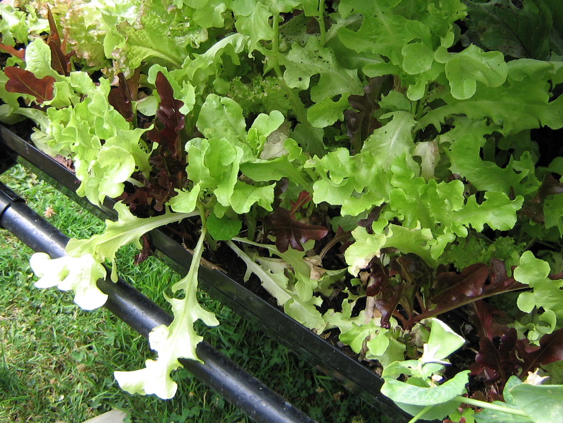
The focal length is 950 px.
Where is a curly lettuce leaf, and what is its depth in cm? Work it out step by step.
Position in the image: (171, 339)
Edges: (146, 393), (206, 230)
Span in the image = √((206 - 146)² + (393 - 230)²) = 174 px
Physical span ≈ 14.4 cm
Distance = focal length × physical span / span in the image = 950 × 14.4 / 174 = 78.6 cm
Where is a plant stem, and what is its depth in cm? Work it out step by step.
Position in the image: (491, 406)
Edges: (453, 398), (529, 417)
Span in the image = √((529 - 453)² + (417 - 398)²) = 78 px
Physical span ≈ 5.0 cm
Distance = focal length × physical span / span in the image = 950 × 5.0 / 78 = 60.9 cm
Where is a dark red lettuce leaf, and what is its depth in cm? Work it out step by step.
Position in the image: (168, 118)
Edges: (162, 72), (174, 157)
Span in the image = √((174 - 162)² + (157 - 72)²) = 86 px
Physical span ≈ 7.5 cm
Distance = focal length × physical span / span in the image = 950 × 7.5 / 86 = 82.8 cm
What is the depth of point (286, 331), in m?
0.805
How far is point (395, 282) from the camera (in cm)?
80.9
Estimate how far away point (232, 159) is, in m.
0.779
